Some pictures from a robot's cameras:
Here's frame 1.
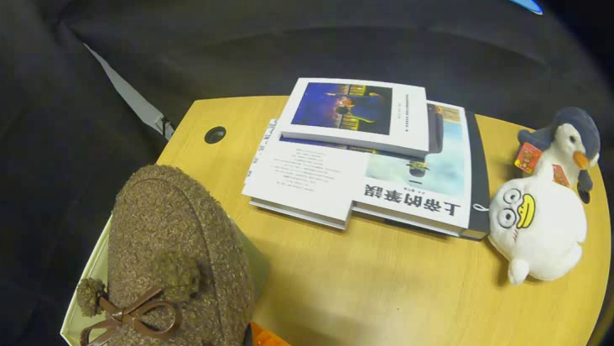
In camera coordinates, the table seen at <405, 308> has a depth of 330 millimeters.
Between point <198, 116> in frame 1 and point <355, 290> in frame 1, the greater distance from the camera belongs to point <198, 116> in frame 1.
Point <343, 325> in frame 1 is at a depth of 329 millimeters.
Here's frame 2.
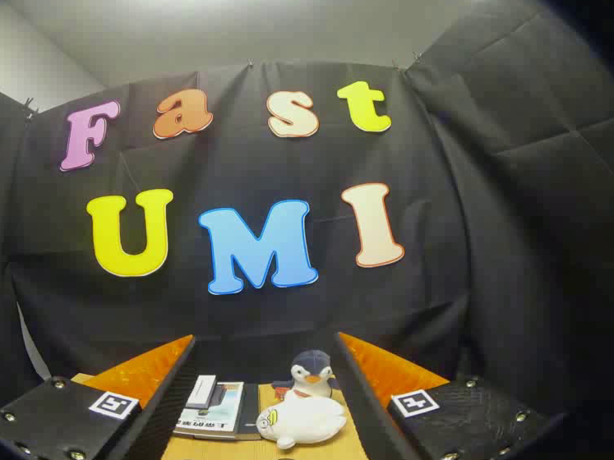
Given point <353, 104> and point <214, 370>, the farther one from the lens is point <353, 104>.
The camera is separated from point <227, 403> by 508 millimeters.
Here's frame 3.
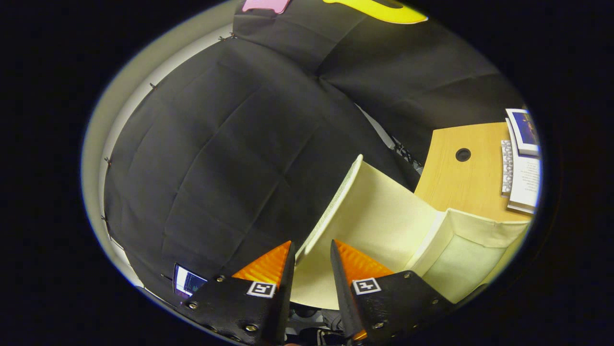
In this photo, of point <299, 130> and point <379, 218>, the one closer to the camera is point <379, 218>.
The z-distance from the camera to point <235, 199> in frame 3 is 618 millimeters.
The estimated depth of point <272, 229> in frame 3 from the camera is 680 millimeters.
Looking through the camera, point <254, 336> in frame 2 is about 772 millimeters away.
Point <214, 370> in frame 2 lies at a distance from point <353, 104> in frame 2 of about 1206 millimeters.
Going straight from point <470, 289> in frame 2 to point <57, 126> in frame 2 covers 1860 millimeters.
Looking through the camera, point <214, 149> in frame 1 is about 599 millimeters away.
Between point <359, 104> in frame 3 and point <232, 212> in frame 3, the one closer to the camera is point <232, 212> in frame 3.
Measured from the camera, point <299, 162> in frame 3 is 693 millimeters away.
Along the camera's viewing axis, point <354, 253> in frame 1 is 396 millimeters out.
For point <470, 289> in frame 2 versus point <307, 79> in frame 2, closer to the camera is point <470, 289> in frame 2.
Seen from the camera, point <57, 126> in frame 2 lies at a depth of 748 millimeters.
